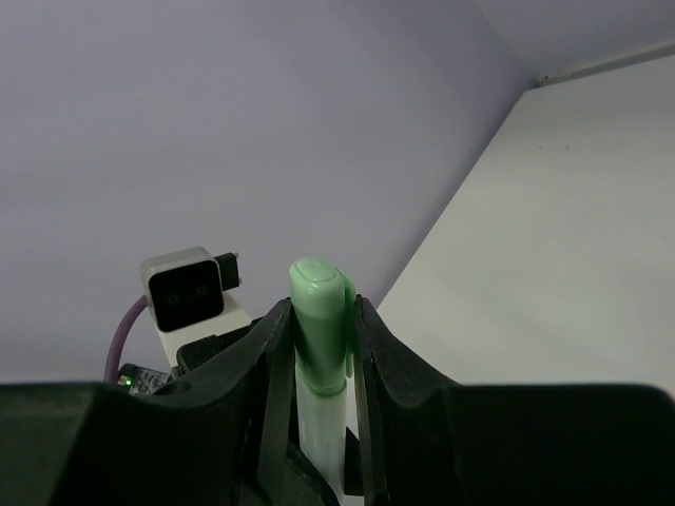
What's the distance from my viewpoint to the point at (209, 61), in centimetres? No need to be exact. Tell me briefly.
Somewhere near 58 centimetres.

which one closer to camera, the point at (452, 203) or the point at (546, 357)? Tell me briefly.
The point at (546, 357), by the look of it.

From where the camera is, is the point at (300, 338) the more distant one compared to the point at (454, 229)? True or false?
False.

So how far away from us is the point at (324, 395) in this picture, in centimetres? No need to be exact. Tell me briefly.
About 14 centimetres.

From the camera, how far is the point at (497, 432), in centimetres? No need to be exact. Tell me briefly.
Around 3 centimetres.

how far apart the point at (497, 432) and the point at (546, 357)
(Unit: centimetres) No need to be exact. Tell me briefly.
roughly 43 centimetres

